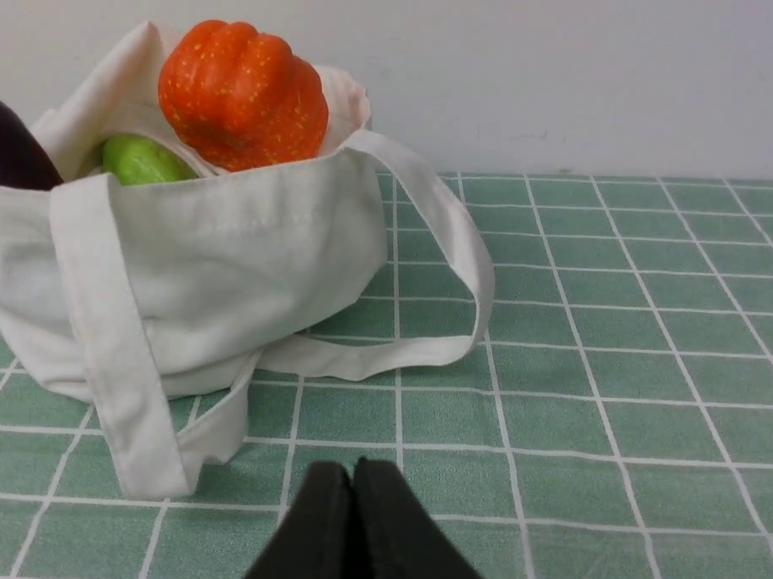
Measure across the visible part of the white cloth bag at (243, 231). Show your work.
True span ≈ 18.9 cm
Endpoints: (36, 379), (379, 135)
Span in the image = sqrt((379 - 36)^2 + (379 - 135)^2) = 421 px
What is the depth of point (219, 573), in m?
0.29
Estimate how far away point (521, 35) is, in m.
0.52
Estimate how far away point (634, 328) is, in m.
0.42
